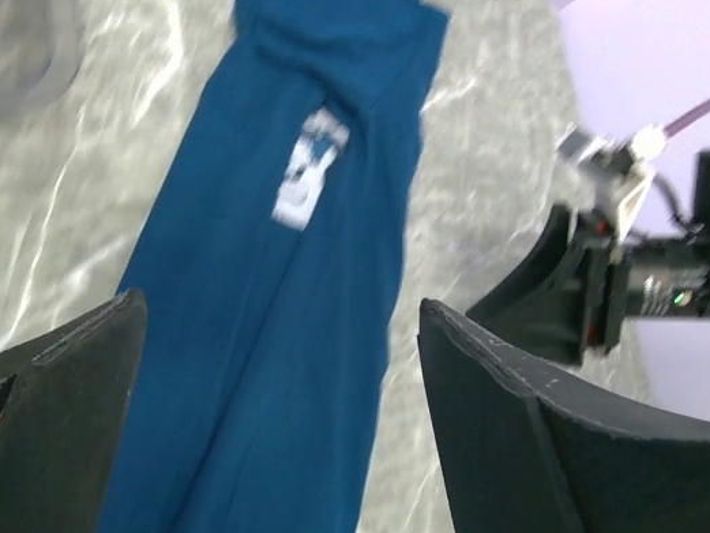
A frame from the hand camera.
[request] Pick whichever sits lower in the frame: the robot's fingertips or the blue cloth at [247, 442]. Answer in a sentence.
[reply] The blue cloth at [247, 442] is lower in the frame.
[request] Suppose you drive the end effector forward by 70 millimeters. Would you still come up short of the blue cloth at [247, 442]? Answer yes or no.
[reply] No
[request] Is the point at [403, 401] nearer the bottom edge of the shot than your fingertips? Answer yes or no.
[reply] Yes.
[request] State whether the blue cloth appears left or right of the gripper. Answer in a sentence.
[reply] For alignment with the blue cloth, the direction of travel is left.
